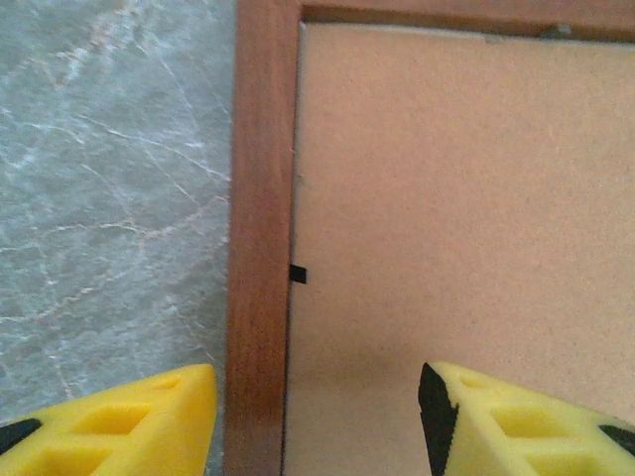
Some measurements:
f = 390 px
[request] Calculate the distance from the spot at pixel x=386, y=261 to the board at x=456, y=198.
[reply] 2.8 centimeters.
[request] please estimate depth for the board at x=456, y=198
[reply] 11.4 centimeters.
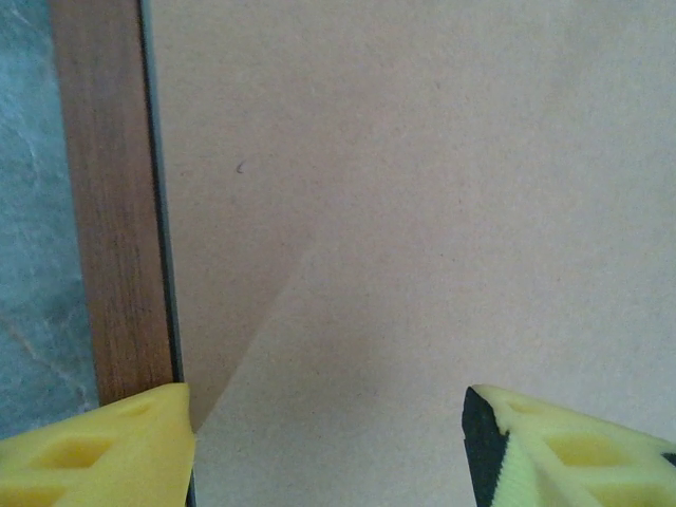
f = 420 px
[request] Calculate the distance from the board at x=423, y=212 to the moulding at x=106, y=212.
[reply] 8.4 centimeters.
[request] please estimate depth for the moulding at x=106, y=212
[reply] 9.1 centimeters.
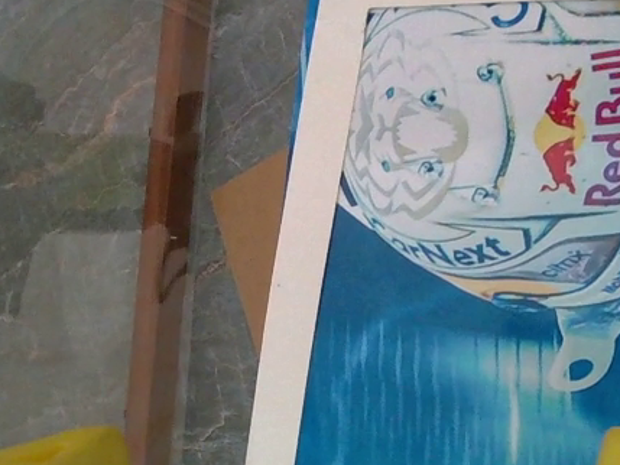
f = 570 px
[request] Calculate the distance from the grey marbled table at x=22, y=2 to the plain brown backing board at x=247, y=240.
[reply] 23.0 centimeters.
[request] please estimate depth for the plain brown backing board at x=247, y=240
[reply] 25.3 centimeters.
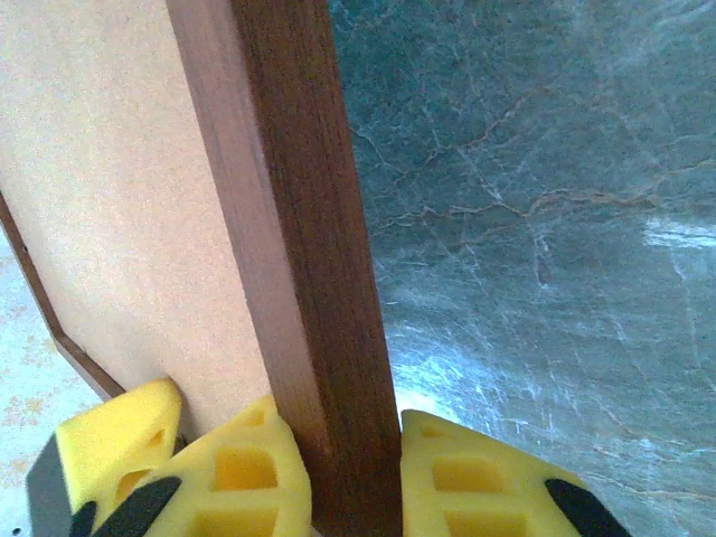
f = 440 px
[request] Calculate the distance from the dark wooden moulding at x=302, y=224 to the spot at pixel x=534, y=376.
[reply] 12.0 centimeters.
[request] please estimate depth for the dark wooden moulding at x=302, y=224
[reply] 6.2 centimeters.
